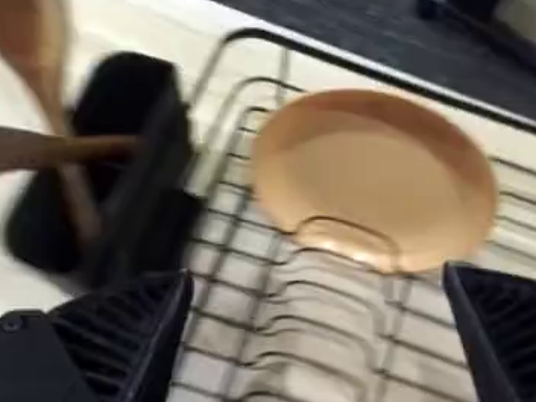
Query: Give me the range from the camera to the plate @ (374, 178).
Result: 411 millimeters
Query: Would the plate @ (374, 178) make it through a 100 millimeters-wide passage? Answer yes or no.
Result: no
